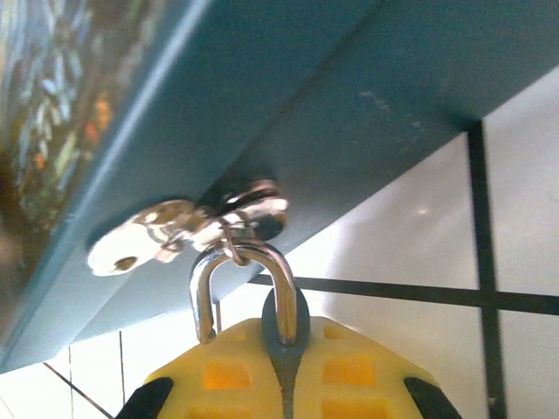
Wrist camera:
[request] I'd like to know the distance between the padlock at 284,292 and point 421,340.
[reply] around 4.1 cm
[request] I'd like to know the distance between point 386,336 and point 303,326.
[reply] around 3.0 cm
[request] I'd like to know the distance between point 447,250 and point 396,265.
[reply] around 1.4 cm
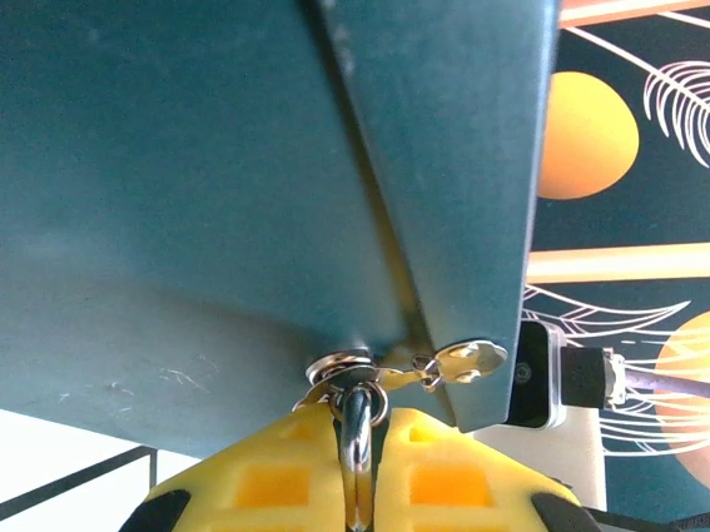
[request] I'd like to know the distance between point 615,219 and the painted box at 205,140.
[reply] around 69.4 cm
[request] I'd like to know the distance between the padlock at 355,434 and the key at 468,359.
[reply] around 2.4 cm
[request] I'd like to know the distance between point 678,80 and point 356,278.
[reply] around 74.7 cm
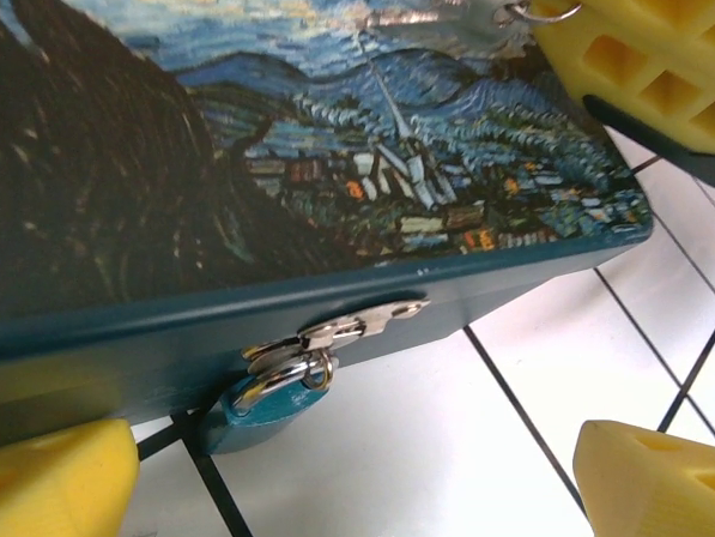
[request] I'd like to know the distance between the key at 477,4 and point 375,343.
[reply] around 7.6 cm
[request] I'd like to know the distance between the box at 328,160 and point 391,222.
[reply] around 1.2 cm
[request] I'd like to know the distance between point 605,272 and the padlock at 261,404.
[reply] around 20.3 cm
